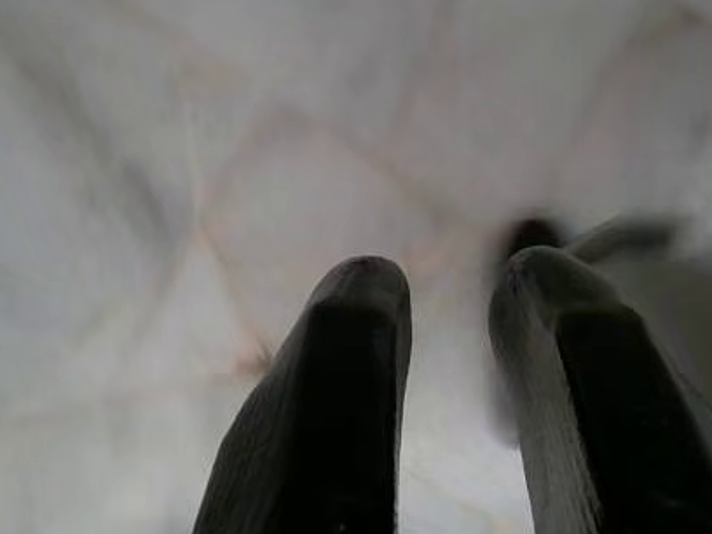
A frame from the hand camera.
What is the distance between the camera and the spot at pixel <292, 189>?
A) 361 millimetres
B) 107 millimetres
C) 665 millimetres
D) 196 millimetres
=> C) 665 millimetres
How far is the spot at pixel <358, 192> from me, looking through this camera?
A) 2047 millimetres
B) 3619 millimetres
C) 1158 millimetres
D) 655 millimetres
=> D) 655 millimetres
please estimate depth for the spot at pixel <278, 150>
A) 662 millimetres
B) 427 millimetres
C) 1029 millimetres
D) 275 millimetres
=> A) 662 millimetres
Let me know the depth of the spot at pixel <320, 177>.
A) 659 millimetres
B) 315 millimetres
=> A) 659 millimetres
